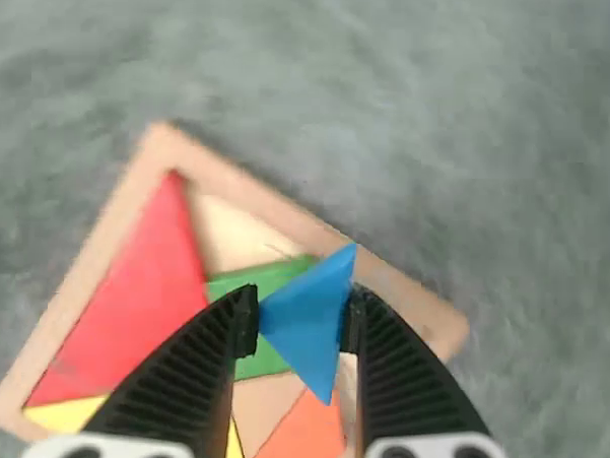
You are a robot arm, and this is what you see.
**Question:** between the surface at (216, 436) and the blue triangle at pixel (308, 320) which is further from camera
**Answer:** Farther: the blue triangle at pixel (308, 320)

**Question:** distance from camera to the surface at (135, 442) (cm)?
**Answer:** Estimated at 7.5 cm.

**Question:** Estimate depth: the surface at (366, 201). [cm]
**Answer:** About 15.8 cm from the camera.

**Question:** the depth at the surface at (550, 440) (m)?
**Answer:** About 0.182 m from the camera.

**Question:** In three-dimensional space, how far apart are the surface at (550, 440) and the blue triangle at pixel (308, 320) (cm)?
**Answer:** Around 12.8 cm.

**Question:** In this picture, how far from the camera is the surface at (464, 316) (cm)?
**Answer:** 16.8 cm from the camera.

